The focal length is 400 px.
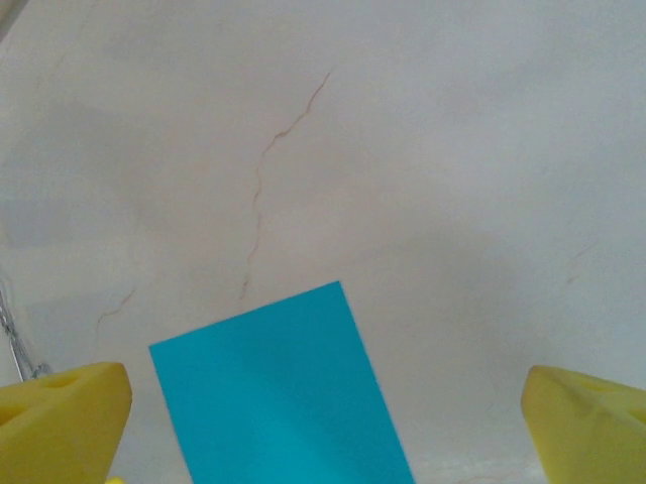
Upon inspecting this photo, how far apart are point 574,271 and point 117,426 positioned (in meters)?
0.17

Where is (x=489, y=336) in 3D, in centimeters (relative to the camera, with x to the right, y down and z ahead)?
(7.9, 4.5, 18.6)

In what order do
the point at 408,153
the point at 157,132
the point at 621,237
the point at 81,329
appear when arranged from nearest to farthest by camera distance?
the point at 621,237 < the point at 408,153 < the point at 157,132 < the point at 81,329

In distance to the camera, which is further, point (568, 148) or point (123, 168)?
point (123, 168)

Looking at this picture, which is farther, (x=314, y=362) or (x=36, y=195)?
(x=36, y=195)

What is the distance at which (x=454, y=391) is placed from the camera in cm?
19.8

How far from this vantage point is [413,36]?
0.19 metres

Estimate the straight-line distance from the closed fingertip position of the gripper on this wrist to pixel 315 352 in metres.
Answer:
0.15

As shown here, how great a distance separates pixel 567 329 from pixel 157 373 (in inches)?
11.57

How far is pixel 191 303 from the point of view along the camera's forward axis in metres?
0.29

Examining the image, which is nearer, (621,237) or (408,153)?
(621,237)

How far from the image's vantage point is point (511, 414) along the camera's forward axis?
0.18 m

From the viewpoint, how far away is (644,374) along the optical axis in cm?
15.7

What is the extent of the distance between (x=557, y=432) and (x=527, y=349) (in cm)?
10.6

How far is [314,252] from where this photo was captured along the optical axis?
231mm

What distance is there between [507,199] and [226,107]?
0.574 ft

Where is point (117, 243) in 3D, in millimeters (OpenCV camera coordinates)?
(-170, 1, 330)

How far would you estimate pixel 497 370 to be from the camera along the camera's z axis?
0.19 metres

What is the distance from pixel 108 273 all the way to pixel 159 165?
119 mm

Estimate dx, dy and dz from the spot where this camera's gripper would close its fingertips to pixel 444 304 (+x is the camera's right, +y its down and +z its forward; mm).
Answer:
(60, -3, 102)

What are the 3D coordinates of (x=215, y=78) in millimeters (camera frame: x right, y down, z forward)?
(-68, -105, 254)

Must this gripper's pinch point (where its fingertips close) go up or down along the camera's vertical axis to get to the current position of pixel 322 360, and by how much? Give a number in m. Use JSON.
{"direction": "down", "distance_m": 0.037}

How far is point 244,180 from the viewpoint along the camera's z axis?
9.90 inches

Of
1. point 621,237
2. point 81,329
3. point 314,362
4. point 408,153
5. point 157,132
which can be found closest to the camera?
point 621,237

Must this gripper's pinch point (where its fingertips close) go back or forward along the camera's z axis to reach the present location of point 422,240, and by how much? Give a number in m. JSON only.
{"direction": "forward", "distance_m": 0.104}

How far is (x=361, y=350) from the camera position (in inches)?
8.75

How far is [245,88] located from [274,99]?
0.02 meters
